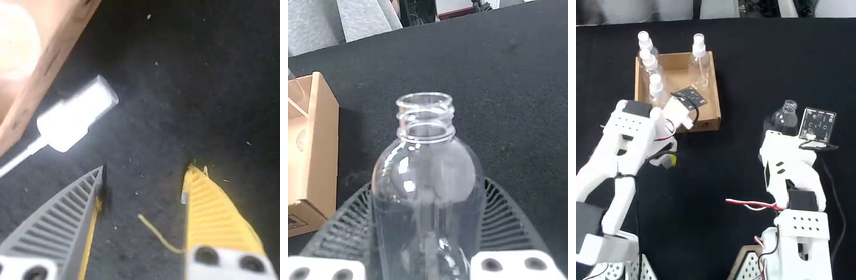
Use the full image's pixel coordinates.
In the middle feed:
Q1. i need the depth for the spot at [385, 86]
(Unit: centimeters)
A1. 30.8 centimetres

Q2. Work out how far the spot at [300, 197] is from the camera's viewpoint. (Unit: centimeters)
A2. 19.0 centimetres

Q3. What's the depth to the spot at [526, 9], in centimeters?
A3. 33.3 centimetres

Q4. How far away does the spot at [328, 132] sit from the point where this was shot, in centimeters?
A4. 25.4 centimetres

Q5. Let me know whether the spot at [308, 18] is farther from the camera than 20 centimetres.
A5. Yes

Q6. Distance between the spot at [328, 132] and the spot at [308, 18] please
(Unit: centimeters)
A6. 26.9 centimetres

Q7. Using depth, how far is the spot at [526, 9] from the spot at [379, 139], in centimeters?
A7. 24.8 centimetres

